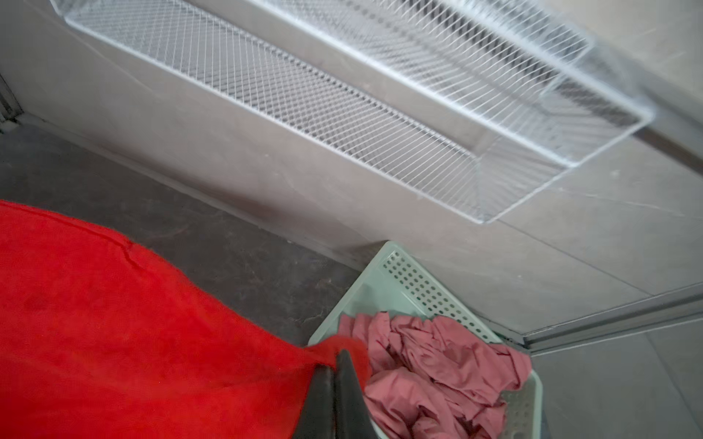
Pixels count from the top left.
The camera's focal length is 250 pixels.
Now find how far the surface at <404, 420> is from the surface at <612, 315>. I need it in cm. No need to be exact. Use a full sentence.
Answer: A straight line from the surface at <612, 315> to the surface at <404, 420> would be 45 cm long.
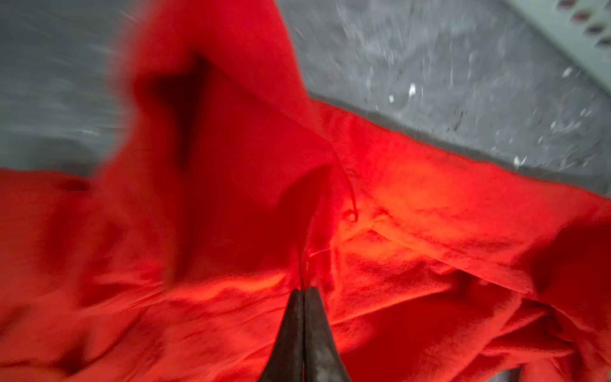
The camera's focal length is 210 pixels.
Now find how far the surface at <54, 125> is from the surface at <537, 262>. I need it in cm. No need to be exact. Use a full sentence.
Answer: A straight line from the surface at <537, 262> to the surface at <54, 125> would be 34 cm long.
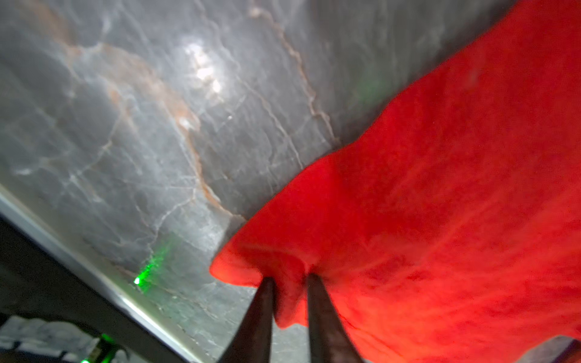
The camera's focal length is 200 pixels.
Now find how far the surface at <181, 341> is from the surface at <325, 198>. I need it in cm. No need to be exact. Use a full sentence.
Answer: A straight line from the surface at <325, 198> to the surface at <181, 341> would be 13 cm long.
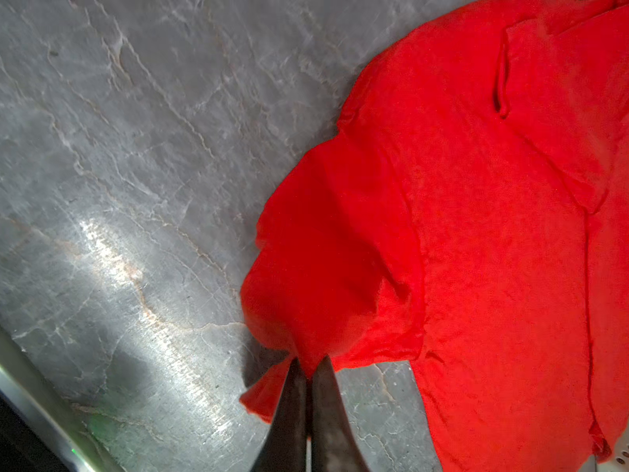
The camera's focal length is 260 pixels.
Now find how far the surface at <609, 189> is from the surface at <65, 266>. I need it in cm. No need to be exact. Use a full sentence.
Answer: A straight line from the surface at <65, 266> to the surface at <609, 189> would be 48 cm long.
